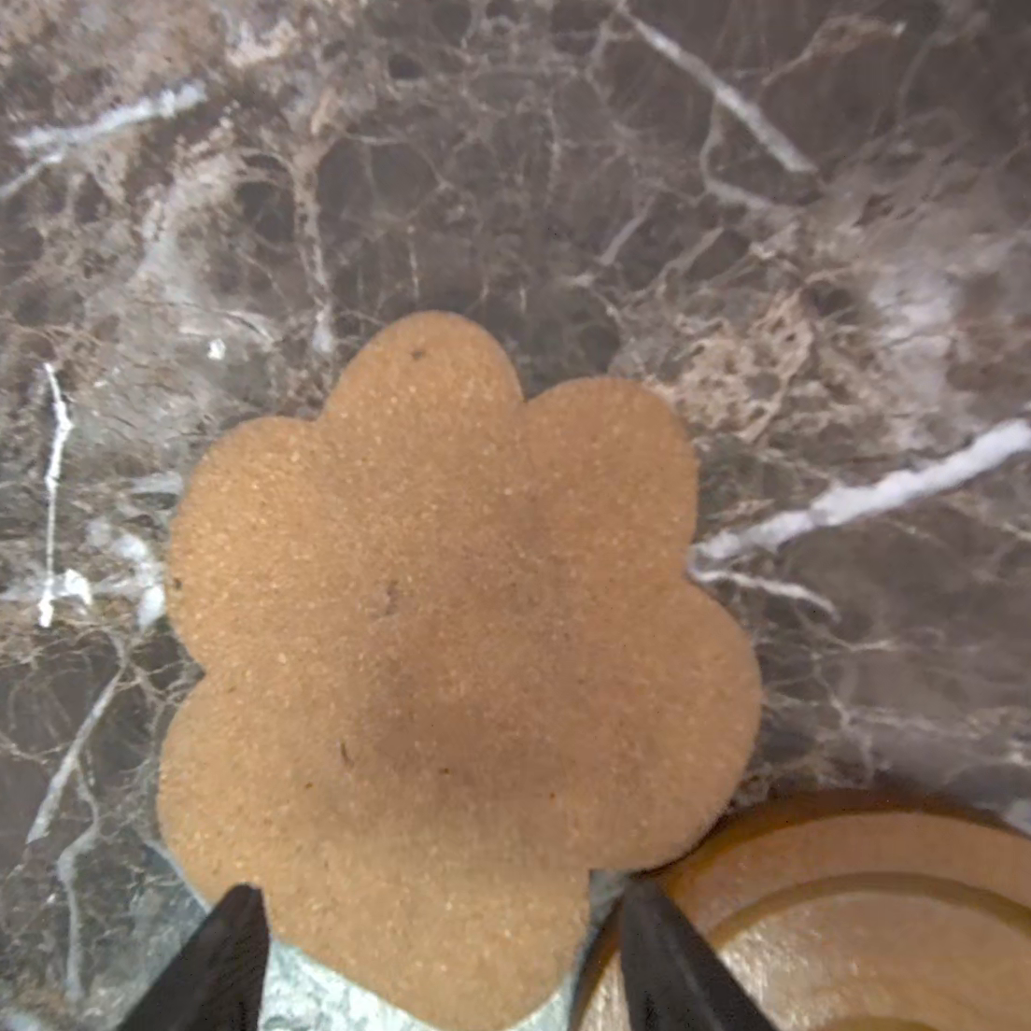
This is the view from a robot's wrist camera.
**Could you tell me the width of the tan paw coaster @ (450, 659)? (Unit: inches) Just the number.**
4.6

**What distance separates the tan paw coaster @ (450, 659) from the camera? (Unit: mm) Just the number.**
121

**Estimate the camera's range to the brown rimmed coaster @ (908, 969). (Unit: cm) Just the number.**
10.5

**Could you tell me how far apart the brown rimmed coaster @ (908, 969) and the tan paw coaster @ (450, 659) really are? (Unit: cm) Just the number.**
9.0

